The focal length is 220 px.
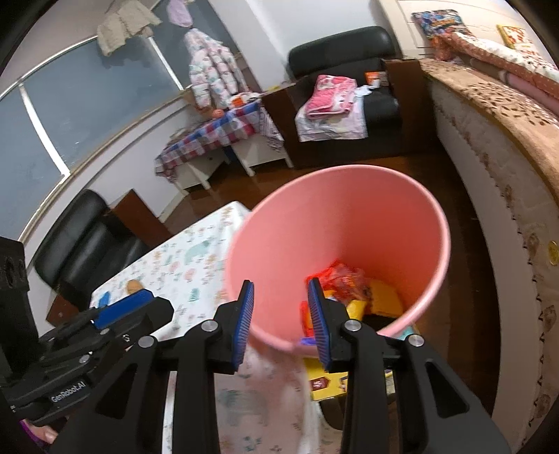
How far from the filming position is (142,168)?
1.68 m

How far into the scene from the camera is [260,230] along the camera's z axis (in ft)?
0.90

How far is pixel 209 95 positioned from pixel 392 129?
51.26 inches

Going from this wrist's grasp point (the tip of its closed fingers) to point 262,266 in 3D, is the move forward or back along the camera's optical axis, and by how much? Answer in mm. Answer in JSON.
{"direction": "forward", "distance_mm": 145}

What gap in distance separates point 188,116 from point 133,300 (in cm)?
256.8

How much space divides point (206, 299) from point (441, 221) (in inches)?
10.82

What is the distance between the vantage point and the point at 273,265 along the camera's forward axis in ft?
0.96

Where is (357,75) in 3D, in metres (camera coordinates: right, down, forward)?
(0.504, -1.012, 1.071)

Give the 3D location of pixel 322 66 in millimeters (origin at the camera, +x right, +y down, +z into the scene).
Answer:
(301, -1165, 1184)

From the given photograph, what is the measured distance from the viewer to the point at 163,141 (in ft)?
6.07

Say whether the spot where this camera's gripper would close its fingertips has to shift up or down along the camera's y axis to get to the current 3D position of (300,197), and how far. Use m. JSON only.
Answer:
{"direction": "up", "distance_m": 0.081}

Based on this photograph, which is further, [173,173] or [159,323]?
[173,173]

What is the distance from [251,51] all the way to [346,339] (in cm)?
199.8

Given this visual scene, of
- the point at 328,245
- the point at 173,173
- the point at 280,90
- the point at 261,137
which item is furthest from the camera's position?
the point at 173,173

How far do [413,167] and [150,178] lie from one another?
213.5 centimetres

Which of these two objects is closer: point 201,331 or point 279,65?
point 201,331

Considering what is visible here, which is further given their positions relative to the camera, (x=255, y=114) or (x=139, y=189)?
(x=139, y=189)

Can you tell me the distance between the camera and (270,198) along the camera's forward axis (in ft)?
0.91

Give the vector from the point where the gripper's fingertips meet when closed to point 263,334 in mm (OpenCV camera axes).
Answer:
(-14, 42, 20)

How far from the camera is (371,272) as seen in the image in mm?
342

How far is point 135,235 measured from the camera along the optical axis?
3.292 feet

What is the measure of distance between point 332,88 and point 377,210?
3.610ft

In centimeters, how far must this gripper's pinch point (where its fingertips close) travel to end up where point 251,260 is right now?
13.3

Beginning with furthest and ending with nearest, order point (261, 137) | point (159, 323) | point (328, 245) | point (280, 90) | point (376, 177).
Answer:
point (261, 137) → point (280, 90) → point (328, 245) → point (376, 177) → point (159, 323)

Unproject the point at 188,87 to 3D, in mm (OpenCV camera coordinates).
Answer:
(-1043, -1620, 1876)

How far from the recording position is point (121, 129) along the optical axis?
1412 mm

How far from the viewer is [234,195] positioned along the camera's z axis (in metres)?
1.60
